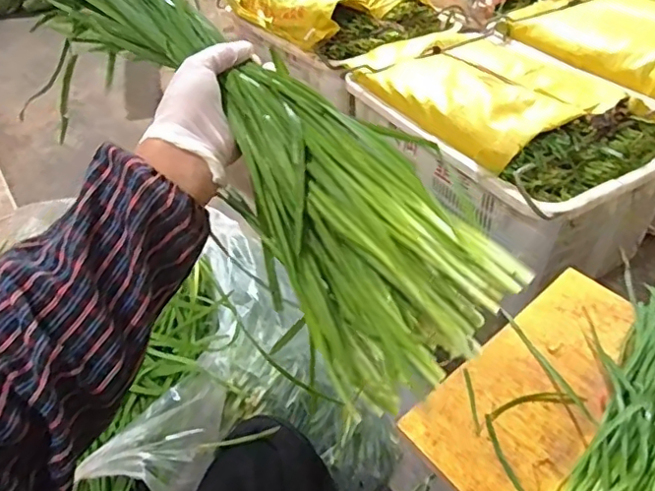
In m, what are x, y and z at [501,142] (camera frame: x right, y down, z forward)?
(0.322, -0.197, 1.023)

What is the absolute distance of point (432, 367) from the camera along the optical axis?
341 millimetres

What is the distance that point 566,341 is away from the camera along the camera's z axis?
0.728m

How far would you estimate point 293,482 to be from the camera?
560mm

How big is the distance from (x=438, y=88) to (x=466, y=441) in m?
0.776

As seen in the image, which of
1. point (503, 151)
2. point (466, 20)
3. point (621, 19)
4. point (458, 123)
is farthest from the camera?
point (466, 20)

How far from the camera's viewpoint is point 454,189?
3.804 feet

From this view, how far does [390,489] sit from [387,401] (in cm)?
74.7

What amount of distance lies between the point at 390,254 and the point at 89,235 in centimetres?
18.4

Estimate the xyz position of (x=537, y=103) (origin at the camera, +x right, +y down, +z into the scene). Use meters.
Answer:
(0.413, -0.284, 1.077)

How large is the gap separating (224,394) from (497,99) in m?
0.796

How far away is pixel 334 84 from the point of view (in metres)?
1.462

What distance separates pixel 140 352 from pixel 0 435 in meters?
0.082

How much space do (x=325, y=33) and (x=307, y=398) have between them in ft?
3.185

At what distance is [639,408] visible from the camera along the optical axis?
0.614 m

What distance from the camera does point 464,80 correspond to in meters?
1.160

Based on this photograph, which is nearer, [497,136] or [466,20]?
[497,136]

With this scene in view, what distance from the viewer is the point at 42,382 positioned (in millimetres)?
301

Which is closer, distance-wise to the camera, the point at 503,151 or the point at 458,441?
the point at 458,441

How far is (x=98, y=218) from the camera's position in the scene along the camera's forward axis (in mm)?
338

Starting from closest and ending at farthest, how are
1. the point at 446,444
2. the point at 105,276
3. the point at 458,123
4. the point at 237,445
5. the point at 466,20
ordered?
the point at 105,276 → the point at 237,445 → the point at 446,444 → the point at 458,123 → the point at 466,20

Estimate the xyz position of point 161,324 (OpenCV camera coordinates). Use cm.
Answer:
(-21.8, 9.8, 73.6)
